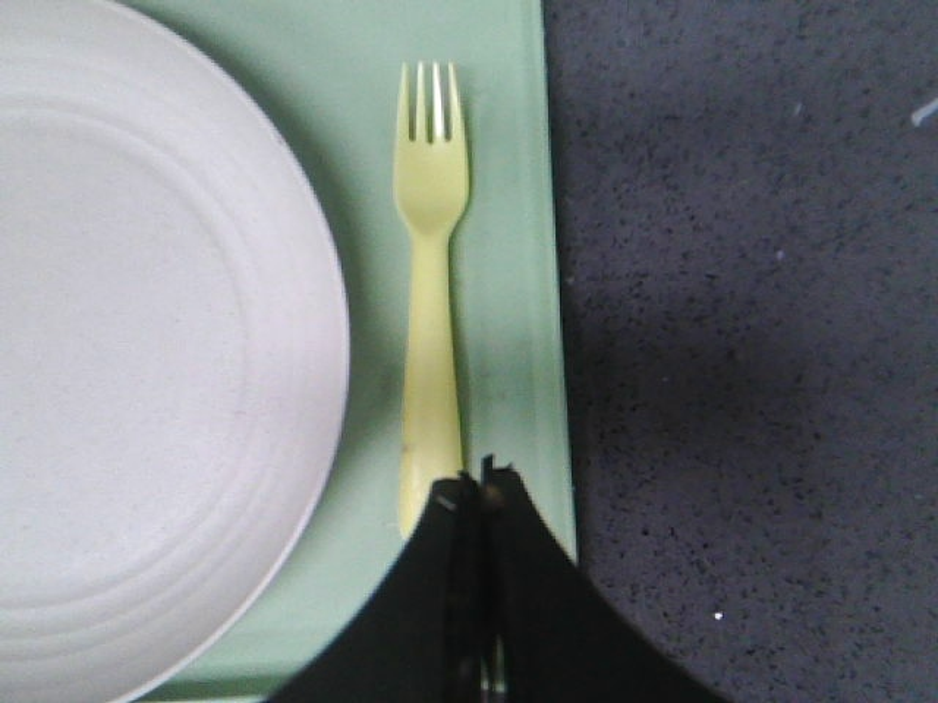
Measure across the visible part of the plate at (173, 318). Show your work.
Physical size ≈ 18.6 cm
Opposite edges: (174, 34), (174, 671)
Size in pixels = 671 − 34 = 637 px
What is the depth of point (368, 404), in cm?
24.5
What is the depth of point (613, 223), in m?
0.251
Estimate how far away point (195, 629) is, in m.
0.213
